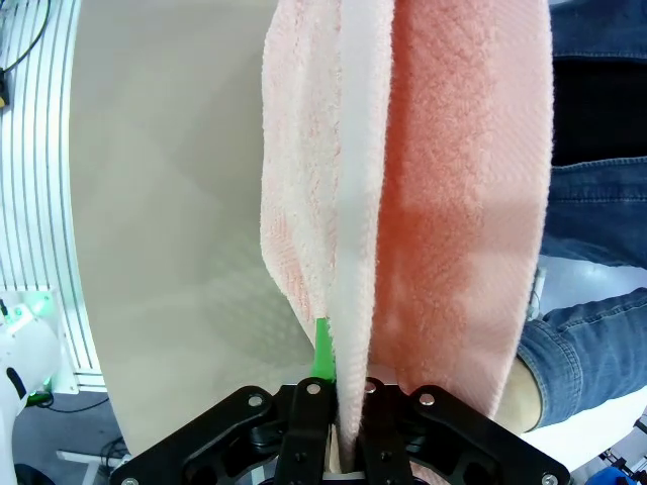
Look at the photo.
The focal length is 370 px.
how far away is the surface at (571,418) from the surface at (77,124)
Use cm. 135.8 cm
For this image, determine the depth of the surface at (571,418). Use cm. 84.1 cm
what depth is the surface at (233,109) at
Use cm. 45.3 cm
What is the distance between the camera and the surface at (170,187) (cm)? 46.0 cm
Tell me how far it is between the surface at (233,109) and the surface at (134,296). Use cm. 30.0 cm
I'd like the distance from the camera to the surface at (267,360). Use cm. 55.4 cm
